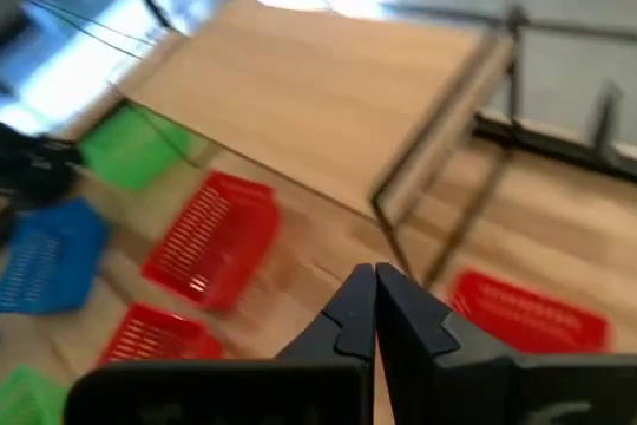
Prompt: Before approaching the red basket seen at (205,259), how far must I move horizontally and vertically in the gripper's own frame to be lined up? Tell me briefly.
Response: Go 182 mm left and 169 mm down.

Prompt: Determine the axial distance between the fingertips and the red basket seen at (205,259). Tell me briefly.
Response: Around 340 mm forward.

